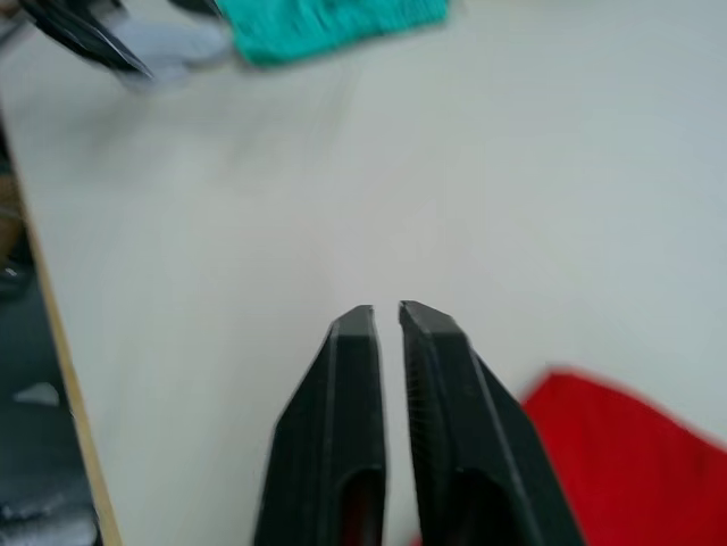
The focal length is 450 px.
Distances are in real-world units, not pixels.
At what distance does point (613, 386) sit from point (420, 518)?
16.1 centimetres

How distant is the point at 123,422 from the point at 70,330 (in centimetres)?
7.7

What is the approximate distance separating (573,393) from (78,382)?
0.812 ft

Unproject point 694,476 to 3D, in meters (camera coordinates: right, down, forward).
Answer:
(0.126, 0.077, 0.168)

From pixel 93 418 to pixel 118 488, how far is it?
42 millimetres

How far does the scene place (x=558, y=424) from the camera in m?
0.185

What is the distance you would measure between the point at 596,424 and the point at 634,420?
15 millimetres

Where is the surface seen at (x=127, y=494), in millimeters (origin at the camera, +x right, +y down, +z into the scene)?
(-106, 100, 200)

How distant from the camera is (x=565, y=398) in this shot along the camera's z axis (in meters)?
0.192

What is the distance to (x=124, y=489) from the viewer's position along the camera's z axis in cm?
20.2

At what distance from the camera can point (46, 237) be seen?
0.320 metres

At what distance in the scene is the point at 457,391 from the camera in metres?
0.065

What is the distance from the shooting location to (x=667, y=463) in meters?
0.171

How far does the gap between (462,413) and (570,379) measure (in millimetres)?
159

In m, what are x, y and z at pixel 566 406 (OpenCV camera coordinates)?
(0.087, 0.058, 0.190)

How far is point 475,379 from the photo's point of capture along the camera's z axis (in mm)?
68

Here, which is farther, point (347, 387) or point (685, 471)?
point (685, 471)

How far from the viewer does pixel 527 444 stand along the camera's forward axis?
0.062m

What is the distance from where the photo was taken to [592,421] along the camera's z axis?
0.603 ft
